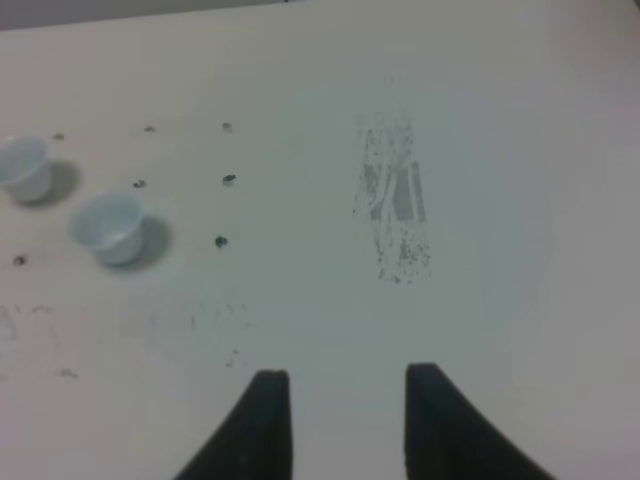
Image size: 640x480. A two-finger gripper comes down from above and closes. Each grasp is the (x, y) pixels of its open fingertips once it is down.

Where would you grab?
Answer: [[64, 269], [161, 206]]

